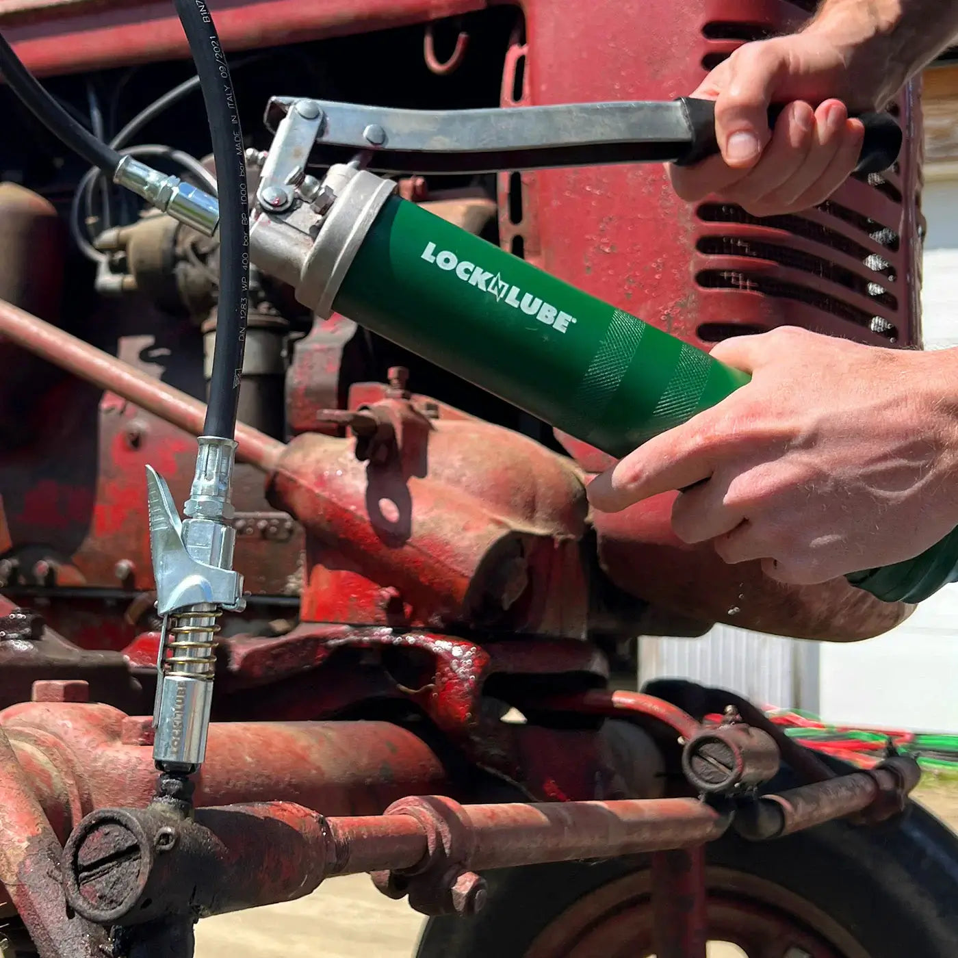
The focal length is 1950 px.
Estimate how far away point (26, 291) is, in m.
1.39
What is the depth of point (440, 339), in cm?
88.1
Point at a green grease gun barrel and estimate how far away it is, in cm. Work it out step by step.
Position in the image: (519, 334)
Edges: (261, 219), (955, 564)
Apparent size = √((955 − 261)² + (564 − 219)²) = 775 px
Actual size ≈ 34.9 cm
Distance from the camera = focal length × actual size ÷ apparent size = 1950 × 34.9 ÷ 775 = 87.8 cm
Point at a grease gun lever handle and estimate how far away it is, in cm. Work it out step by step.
Position in the image: (534, 135)
Edges: (265, 121), (898, 135)
Apparent size = √((898 − 265)² + (135 − 121)²) = 633 px
Actual size ≈ 30.3 cm
Distance from the camera = focal length × actual size ÷ apparent size = 1950 × 30.3 ÷ 633 = 93.3 cm
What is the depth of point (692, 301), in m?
1.17
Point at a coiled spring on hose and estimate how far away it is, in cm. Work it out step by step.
Position in the image: (191, 644)
Edges: (183, 677), (201, 605)
Apparent size = √((201 − 183)² + (677 − 605)²) = 74 px
Actual size ≈ 3.0 cm
Distance from the camera = focal length × actual size ÷ apparent size = 1950 × 3.0 ÷ 74 = 79.1 cm
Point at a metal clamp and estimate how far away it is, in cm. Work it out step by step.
Position in the image: (191, 553)
Edges: (150, 467), (215, 605)
Apparent size = √((215 − 150)² + (605 − 467)²) = 153 px
Actual size ≈ 6.1 cm
Distance from the camera = focal length × actual size ÷ apparent size = 1950 × 6.1 ÷ 153 = 77.7 cm
